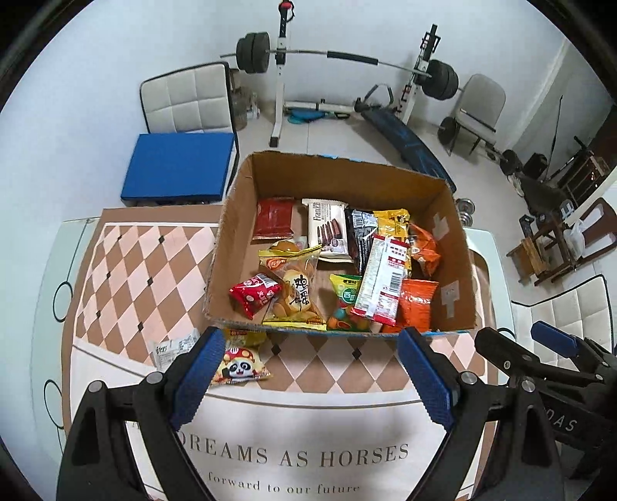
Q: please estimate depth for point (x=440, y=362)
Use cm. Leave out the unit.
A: 7.9
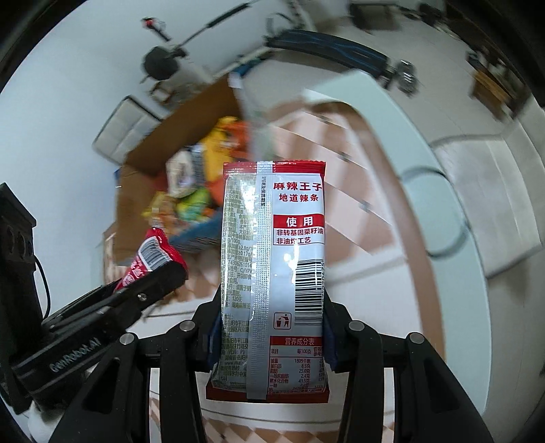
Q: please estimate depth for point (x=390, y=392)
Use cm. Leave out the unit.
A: 18.7
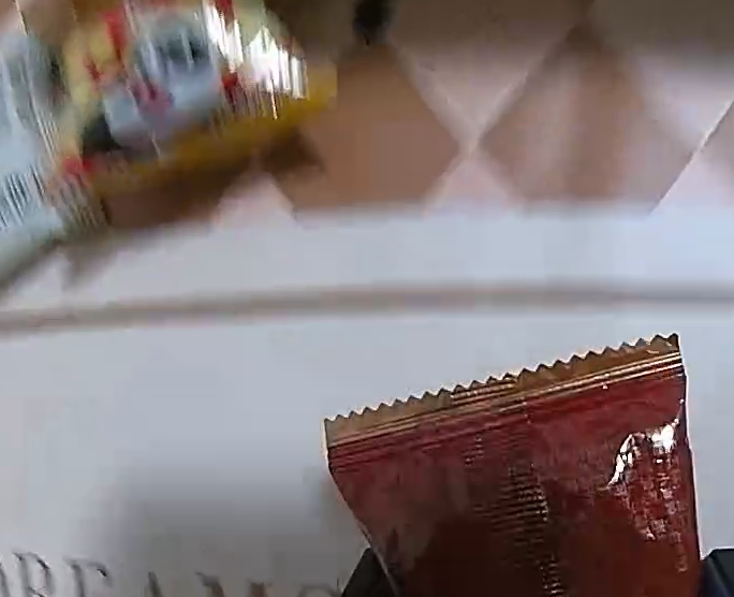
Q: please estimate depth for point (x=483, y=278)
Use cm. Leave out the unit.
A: 14.9
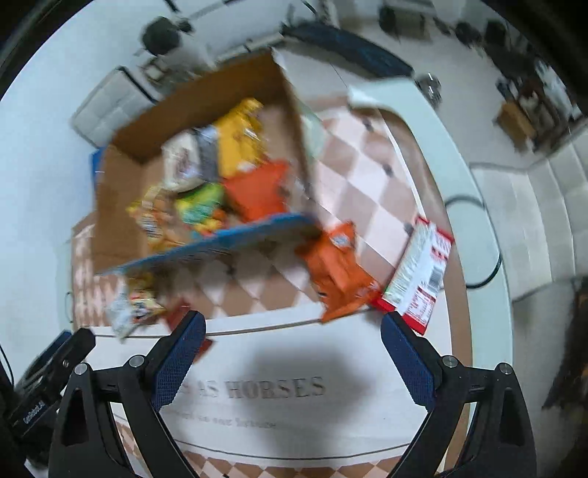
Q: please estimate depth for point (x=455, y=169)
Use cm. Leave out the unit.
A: 25.0
